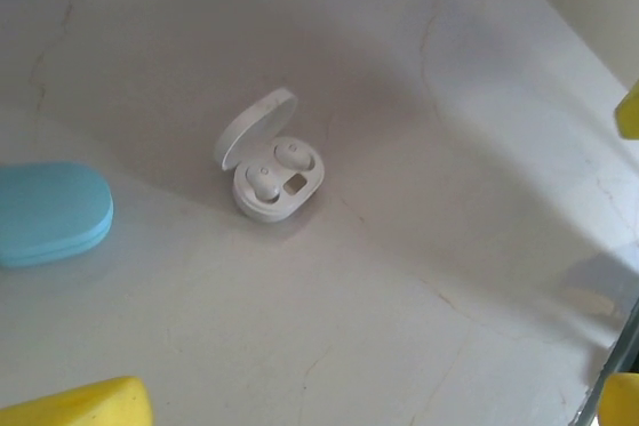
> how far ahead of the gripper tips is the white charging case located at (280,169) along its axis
18 centimetres
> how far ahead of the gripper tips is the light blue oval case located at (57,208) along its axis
11 centimetres
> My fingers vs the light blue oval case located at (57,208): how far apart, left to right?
left by 13 centimetres
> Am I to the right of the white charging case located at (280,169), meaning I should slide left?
yes
